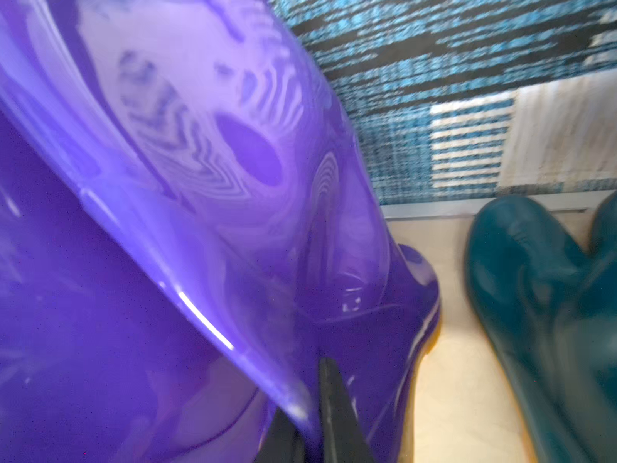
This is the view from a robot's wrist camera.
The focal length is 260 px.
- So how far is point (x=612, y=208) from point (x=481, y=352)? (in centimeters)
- 14.9 cm
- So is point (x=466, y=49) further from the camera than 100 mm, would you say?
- yes
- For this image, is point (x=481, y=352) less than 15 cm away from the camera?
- no
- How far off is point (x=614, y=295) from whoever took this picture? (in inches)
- 3.9 in
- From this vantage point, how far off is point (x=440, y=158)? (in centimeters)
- 29.5 cm
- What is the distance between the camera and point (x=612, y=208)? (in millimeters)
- 203 mm
